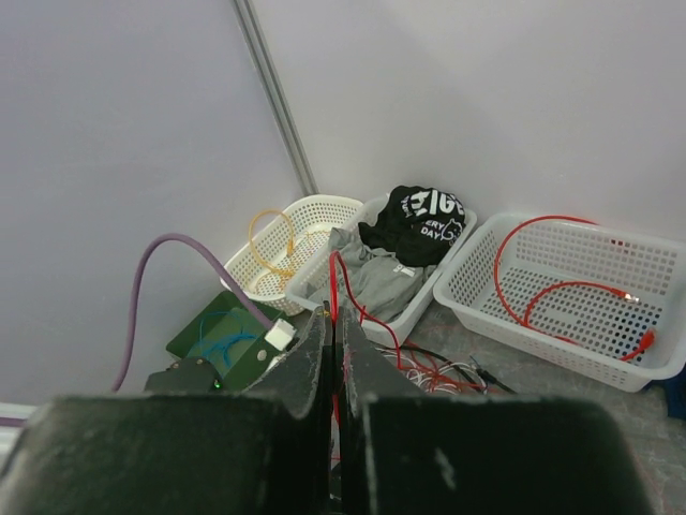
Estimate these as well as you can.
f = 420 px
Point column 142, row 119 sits 76 cm from the camera.
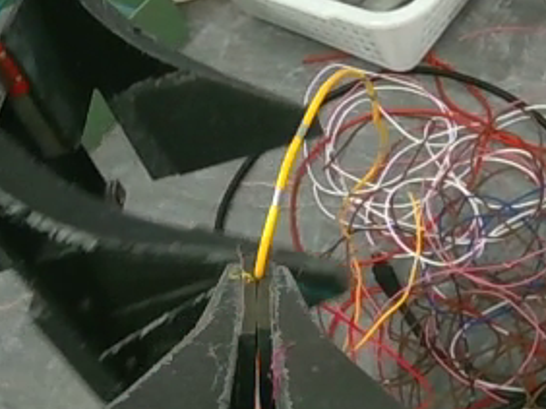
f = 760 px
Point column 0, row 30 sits 25 cm from the camera.
